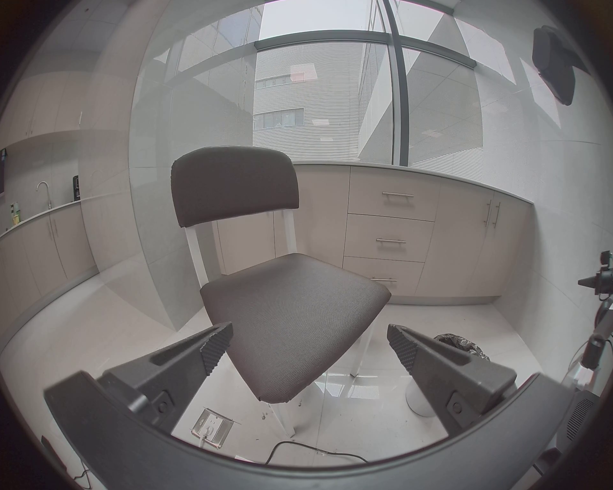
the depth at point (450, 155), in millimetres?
902 mm
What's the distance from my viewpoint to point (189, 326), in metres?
0.733 m
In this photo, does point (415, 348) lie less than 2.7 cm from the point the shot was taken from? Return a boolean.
false
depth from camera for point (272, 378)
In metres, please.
0.185 m
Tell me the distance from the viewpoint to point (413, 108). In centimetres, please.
85.2 cm
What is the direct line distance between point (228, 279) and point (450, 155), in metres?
1.574 m
